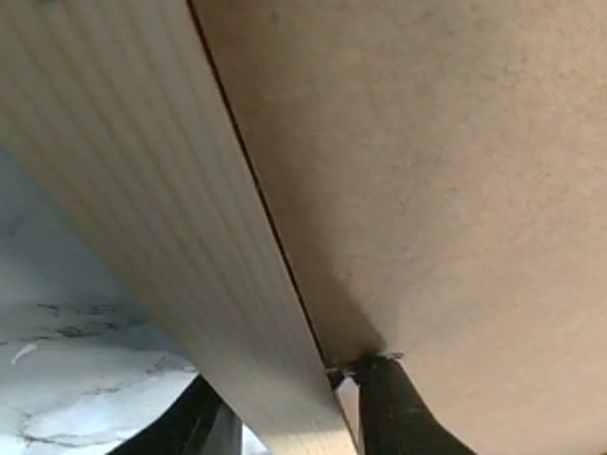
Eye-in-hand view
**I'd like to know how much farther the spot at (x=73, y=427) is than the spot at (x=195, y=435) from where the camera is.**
5.6 cm

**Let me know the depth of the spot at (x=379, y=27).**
8.0 cm

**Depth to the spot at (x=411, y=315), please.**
14.0 cm

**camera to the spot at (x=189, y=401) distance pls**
11.4 cm

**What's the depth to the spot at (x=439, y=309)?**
14.1 cm

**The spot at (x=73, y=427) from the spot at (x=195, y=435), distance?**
6.6 cm

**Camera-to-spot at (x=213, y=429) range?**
10.4 cm

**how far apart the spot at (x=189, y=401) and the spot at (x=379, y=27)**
6.2 cm

